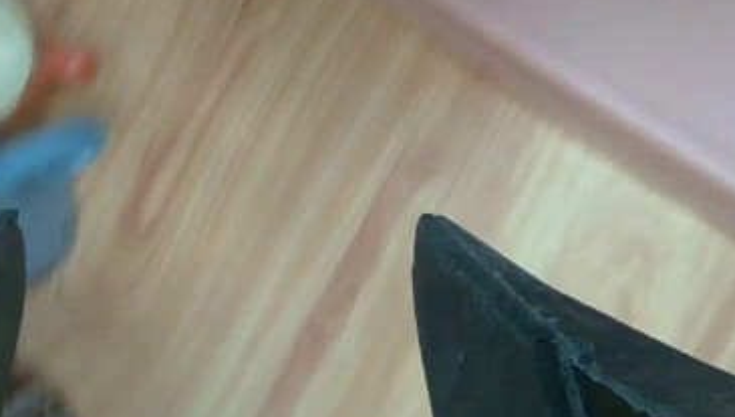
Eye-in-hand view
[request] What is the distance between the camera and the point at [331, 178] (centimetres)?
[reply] 38.7 cm.
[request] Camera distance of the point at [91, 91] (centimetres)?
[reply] Its depth is about 38.5 cm.
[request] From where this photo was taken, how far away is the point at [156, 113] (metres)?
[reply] The camera is 0.385 m from the point at [156, 113].
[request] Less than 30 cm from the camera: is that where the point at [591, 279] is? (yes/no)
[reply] No.
